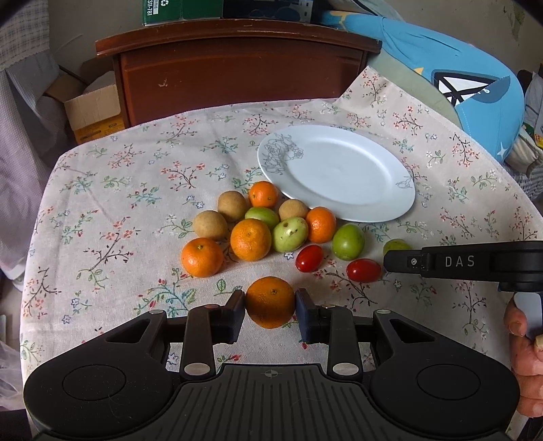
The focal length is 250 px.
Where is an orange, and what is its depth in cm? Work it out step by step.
Position in the image: (270, 300)
Edge pixels: (269, 276), (269, 328)
Apparent size = 328 - 276 = 52 px
Real size ≈ 3.1 cm
Depth = focal length × real size / apparent size = 250 × 3.1 / 52 = 14.9 cm
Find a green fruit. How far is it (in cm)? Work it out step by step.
Position in the image: (349, 241)
Edge pixels: (335, 255), (361, 230)
Apparent size = √((361 - 335)² + (255 - 230)²) = 36 px
Real size ≈ 3.2 cm
Depth = focal length × real size / apparent size = 250 × 3.2 / 36 = 22.2 cm
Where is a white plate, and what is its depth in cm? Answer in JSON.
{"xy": [334, 169], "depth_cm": 31.2}
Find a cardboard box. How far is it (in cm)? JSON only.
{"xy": [93, 109], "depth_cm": 37.2}
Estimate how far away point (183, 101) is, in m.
0.351
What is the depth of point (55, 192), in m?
0.242
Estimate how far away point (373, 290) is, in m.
0.204
